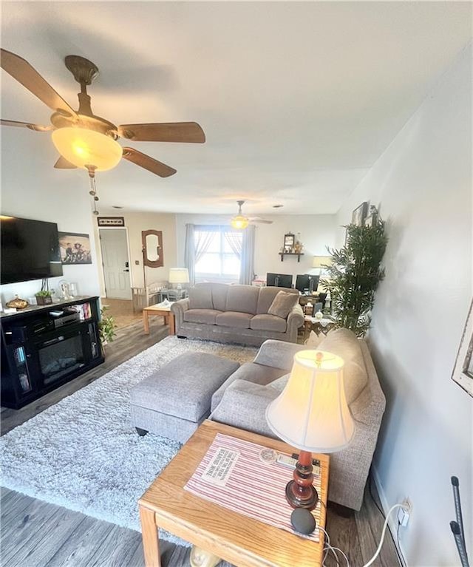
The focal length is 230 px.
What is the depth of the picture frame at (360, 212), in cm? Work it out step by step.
Edge pixels: (364, 201), (359, 225)
Physical span across the line of sight ≈ 28.7 cm
Span in the image = √((364 - 359)² + (225 - 201)²) = 25 px
Depth = focal length × physical span / span in the image = 230 × 28.7 / 25 = 264.0 cm
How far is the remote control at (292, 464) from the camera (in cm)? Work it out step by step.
Edge pixels: (275, 458), (319, 468)
Physical span across the line of sight ≈ 20.9 cm
Span in the image = √((319 - 275)² + (468 - 458)²) = 45 px
Depth = focal length × physical span / span in the image = 230 × 20.9 / 45 = 106.8 cm
